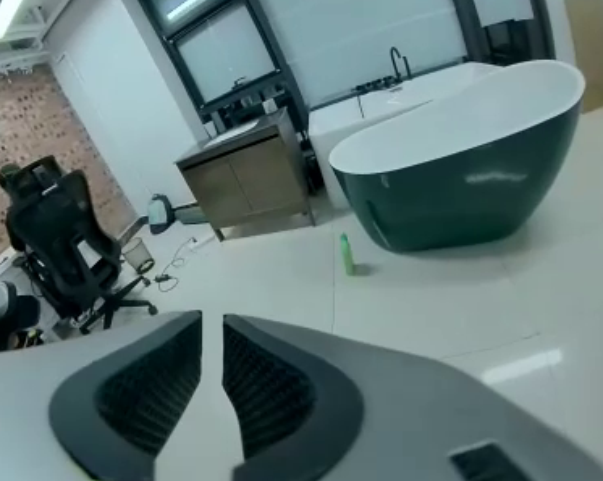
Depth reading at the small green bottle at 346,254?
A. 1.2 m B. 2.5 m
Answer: A
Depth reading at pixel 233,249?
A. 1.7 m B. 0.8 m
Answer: A
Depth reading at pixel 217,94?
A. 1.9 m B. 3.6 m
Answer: A
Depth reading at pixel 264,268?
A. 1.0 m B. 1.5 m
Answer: B
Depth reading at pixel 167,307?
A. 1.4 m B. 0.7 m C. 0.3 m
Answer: A
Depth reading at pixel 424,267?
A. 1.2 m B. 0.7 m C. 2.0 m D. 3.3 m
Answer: A
